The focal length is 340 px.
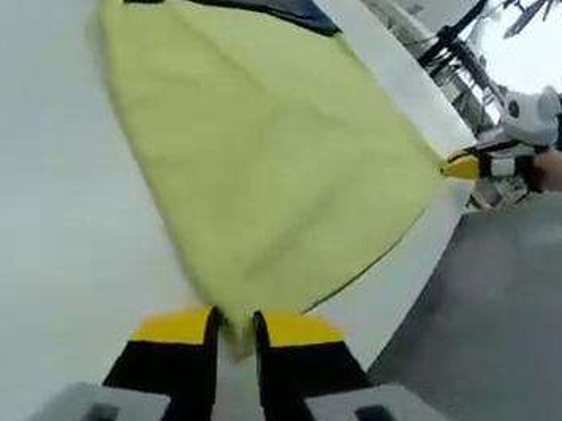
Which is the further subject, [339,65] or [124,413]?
[339,65]

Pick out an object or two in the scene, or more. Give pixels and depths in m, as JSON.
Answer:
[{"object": "pale yellow fabric garment", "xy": [249, 138], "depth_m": 0.193}]

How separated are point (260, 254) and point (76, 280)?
8.4 centimetres

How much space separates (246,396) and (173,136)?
0.126 m

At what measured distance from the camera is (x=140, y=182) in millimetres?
134

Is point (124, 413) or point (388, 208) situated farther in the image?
point (388, 208)

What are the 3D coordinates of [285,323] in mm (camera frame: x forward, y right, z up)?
(105, 2, -37)

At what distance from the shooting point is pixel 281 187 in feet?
0.618

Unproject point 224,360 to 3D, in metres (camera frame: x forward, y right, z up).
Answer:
(0.127, -0.021, -0.062)

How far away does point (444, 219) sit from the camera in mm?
326

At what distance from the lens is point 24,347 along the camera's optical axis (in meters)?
0.077

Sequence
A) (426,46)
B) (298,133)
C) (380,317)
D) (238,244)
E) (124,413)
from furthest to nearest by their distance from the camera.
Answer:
(426,46)
(298,133)
(380,317)
(238,244)
(124,413)

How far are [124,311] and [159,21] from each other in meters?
0.193

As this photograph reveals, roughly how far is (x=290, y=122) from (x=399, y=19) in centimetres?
232.3

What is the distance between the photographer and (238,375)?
4.95 inches

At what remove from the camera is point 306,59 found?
0.309 meters

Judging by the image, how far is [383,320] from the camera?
0.191 m

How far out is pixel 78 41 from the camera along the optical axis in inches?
5.69
